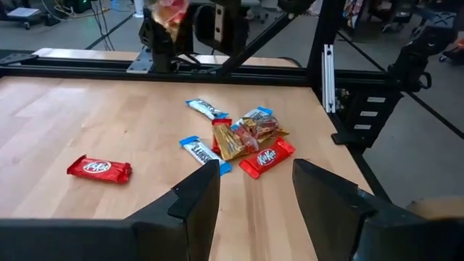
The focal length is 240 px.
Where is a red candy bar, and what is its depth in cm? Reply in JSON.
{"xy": [94, 169], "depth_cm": 32.2}
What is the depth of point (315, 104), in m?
0.517
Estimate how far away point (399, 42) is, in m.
3.764
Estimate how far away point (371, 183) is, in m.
0.345
